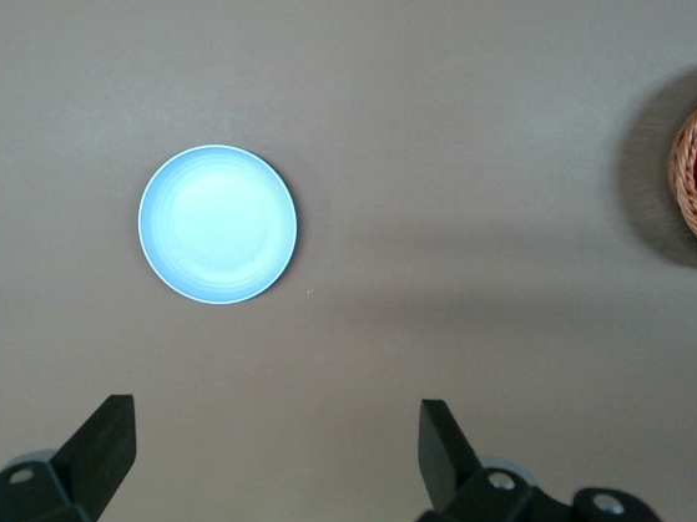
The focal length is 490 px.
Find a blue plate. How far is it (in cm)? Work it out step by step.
Position in the image: (217, 226)
Endpoints: (137, 224), (297, 224)
Size in pixels = 297 - 137 = 160 px
Physical size ≈ 19.9 cm
Distance from the camera = focal length · physical size / size in pixels = 490 · 19.9 / 160 = 60.9 cm
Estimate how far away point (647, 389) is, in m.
0.633
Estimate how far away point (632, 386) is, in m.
0.634
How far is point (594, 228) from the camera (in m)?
0.606
